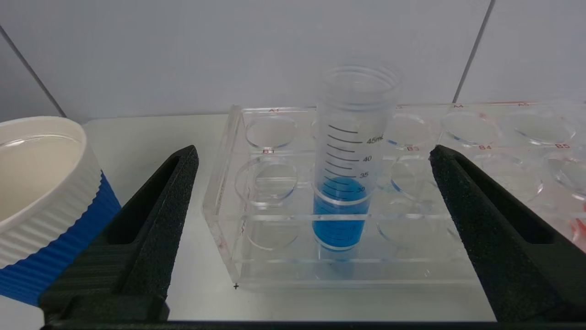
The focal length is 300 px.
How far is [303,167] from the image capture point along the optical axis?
0.217m

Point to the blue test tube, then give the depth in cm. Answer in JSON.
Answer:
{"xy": [346, 183], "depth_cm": 12.6}

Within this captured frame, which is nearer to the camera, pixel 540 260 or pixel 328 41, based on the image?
pixel 540 260

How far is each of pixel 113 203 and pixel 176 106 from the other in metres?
0.156

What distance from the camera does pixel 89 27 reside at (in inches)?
9.89

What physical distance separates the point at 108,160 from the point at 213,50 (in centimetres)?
14.4

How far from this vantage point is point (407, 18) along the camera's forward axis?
23.8 cm

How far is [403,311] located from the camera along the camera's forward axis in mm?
172

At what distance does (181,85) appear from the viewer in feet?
0.955

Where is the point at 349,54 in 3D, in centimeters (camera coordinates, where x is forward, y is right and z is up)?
(26.1, 5.3, 9.6)

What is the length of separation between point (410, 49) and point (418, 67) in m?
0.020

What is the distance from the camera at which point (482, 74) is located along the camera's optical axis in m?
0.272

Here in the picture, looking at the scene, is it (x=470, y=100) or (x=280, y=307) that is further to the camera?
(x=470, y=100)

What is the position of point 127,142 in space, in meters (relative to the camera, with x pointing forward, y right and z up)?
(0.294, -0.163, 0.020)

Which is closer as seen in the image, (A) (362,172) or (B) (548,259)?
(B) (548,259)

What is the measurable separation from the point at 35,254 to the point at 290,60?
0.731ft

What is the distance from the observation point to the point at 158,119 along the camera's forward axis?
1.040ft

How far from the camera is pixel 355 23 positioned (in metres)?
0.242
